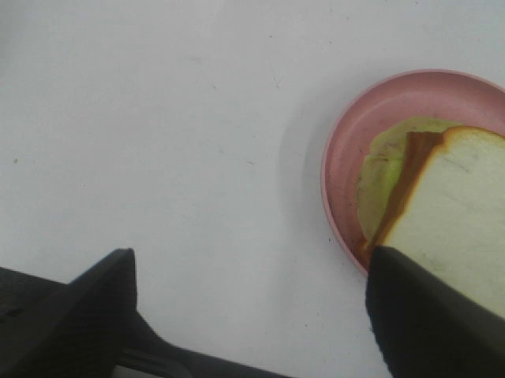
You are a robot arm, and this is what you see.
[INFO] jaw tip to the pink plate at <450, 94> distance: 0.315 metres.
